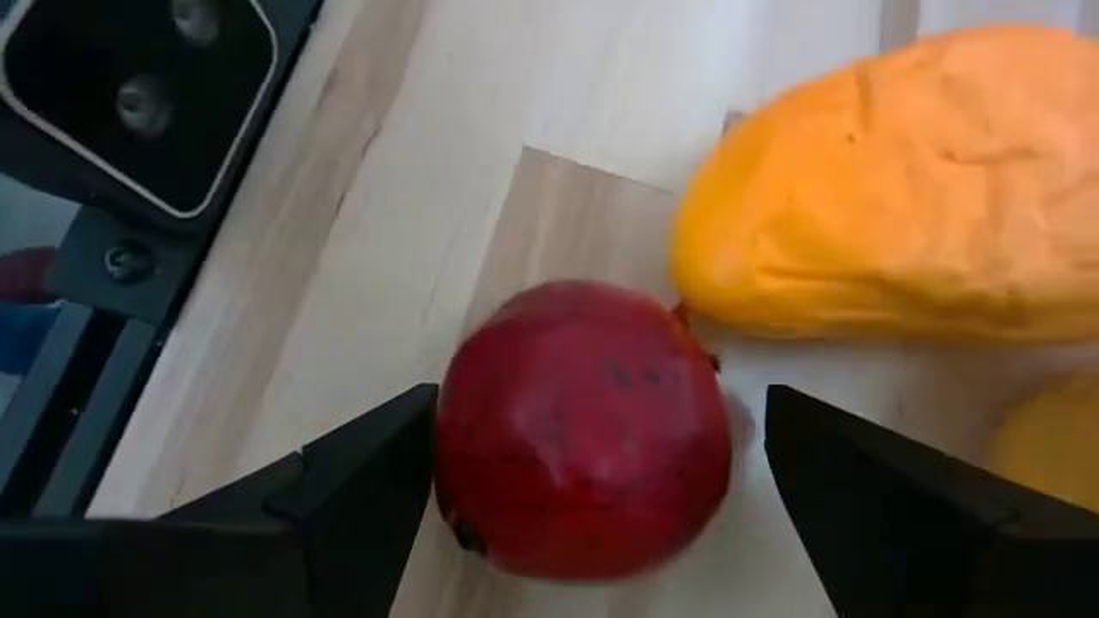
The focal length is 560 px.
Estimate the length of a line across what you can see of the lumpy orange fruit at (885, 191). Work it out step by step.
True span ≈ 4.7 cm
Edge pixels: (885, 54), (885, 339)
Span in the image = 339 - 54 = 285 px
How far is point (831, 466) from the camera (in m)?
0.08
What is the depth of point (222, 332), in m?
0.11
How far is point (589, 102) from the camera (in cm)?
12.7
